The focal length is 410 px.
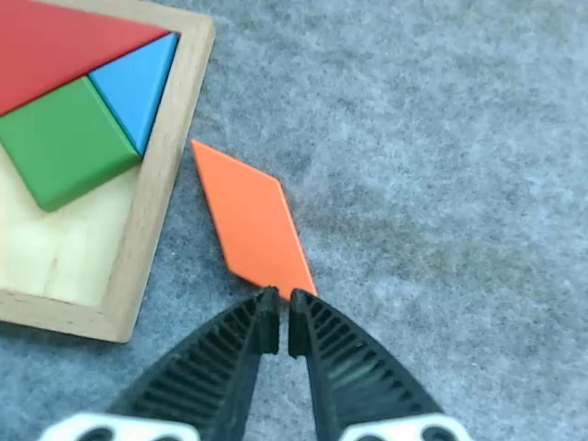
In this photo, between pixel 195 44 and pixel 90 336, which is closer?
pixel 90 336

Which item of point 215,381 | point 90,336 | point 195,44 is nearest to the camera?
point 215,381

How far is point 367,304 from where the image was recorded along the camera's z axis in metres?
0.146

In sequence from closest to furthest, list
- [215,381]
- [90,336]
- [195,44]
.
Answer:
[215,381] < [90,336] < [195,44]

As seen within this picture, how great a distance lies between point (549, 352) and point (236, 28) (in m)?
0.170

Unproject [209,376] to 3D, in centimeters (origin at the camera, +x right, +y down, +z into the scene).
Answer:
(-2.0, 3.3, 8.8)

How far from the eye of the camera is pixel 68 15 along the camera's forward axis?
15.1 cm

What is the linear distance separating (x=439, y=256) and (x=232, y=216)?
0.250ft

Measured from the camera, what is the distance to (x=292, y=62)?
165 mm

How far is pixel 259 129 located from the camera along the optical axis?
0.513 feet

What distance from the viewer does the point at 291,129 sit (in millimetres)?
158

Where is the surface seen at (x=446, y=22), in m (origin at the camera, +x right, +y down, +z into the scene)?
(0.060, -0.084, 0.177)

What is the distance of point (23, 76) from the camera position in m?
0.144

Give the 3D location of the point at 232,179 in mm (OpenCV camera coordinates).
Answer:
(-24, -14, 140)

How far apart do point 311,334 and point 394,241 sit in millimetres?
63

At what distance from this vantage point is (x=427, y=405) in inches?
3.20

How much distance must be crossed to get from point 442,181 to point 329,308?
76mm

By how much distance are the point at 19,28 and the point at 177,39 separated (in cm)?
5.5

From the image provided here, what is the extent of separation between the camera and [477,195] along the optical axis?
159mm

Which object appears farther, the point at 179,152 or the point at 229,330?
the point at 179,152

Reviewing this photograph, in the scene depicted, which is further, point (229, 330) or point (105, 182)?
point (105, 182)

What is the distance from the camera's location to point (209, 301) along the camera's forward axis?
14.1 cm
